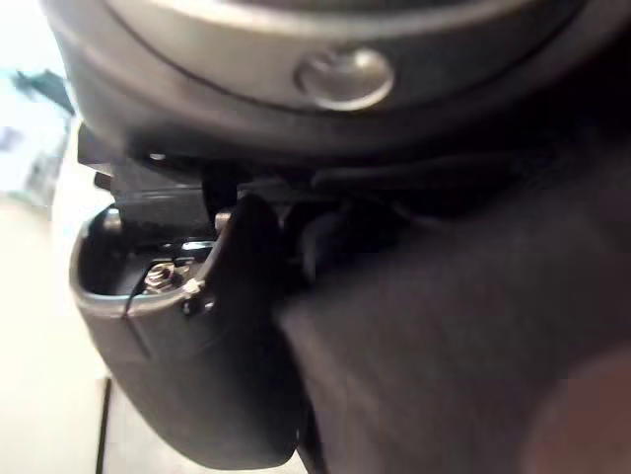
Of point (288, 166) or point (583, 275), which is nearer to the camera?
point (583, 275)

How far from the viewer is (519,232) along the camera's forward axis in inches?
1.74

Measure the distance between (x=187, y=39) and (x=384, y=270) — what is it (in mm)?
49

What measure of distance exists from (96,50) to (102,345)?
0.173 ft

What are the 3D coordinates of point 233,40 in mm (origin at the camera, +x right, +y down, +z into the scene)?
(-12, -27, 41)

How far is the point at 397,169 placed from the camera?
0.050m

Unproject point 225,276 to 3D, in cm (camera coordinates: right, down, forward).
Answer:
(-1.7, 0.6, 5.2)

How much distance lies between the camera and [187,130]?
0.054m

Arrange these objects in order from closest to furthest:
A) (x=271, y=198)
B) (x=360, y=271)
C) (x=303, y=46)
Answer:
(x=303, y=46)
(x=360, y=271)
(x=271, y=198)

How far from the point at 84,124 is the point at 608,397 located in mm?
100

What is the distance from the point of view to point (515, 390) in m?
0.041

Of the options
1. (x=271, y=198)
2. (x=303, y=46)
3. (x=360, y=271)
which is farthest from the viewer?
(x=271, y=198)

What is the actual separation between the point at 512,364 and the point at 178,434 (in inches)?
2.32

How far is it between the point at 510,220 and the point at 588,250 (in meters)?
0.010

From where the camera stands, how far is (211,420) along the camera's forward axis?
58 millimetres

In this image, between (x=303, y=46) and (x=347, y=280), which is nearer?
(x=303, y=46)

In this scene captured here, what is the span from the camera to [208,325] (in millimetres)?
54

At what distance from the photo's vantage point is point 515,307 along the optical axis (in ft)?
0.141

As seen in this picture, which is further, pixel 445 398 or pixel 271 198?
pixel 271 198

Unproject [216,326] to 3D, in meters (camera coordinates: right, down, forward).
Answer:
(-0.019, 0.016, 0.055)

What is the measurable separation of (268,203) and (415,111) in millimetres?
47

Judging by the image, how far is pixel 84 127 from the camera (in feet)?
0.207

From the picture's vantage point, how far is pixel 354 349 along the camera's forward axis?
0.200 feet
